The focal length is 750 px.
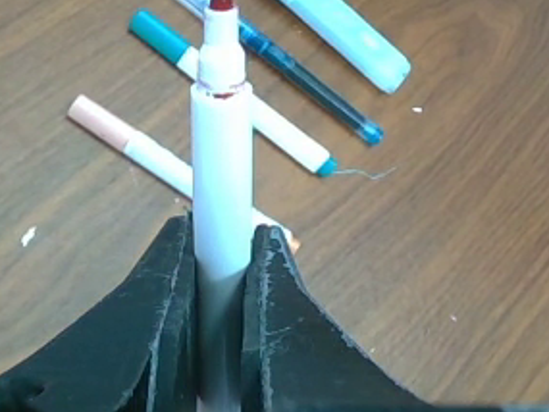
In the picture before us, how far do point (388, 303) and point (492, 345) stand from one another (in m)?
0.061

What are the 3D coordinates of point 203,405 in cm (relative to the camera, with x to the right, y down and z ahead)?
(-1.2, 3.3, 13.2)

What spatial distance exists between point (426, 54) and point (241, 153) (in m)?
0.330

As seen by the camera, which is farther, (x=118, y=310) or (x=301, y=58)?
(x=301, y=58)

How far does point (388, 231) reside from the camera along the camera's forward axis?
1.261 ft

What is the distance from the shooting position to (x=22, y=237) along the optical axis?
31.9 cm

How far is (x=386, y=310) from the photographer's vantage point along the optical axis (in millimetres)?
373

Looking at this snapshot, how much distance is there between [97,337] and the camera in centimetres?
9.2

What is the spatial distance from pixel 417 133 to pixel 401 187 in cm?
3.4

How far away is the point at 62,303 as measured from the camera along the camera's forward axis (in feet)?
1.048

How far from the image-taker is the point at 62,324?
1.042ft

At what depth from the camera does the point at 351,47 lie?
0.388 m

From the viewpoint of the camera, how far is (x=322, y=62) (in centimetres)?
39.4

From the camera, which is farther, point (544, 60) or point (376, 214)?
point (544, 60)

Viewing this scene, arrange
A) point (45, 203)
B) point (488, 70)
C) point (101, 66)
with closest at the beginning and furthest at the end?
point (45, 203) → point (101, 66) → point (488, 70)

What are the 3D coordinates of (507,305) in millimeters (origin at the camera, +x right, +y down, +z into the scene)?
(121, 51, 400)

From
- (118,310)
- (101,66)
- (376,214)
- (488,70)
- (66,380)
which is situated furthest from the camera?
(488,70)

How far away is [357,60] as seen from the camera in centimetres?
39.1

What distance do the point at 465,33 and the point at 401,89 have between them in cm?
6.3

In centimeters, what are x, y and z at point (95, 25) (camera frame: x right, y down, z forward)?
(-8.6, -8.6, 35.2)

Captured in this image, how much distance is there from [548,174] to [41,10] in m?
0.290

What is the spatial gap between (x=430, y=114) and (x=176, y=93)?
0.143 meters

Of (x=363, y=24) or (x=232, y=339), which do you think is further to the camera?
(x=363, y=24)
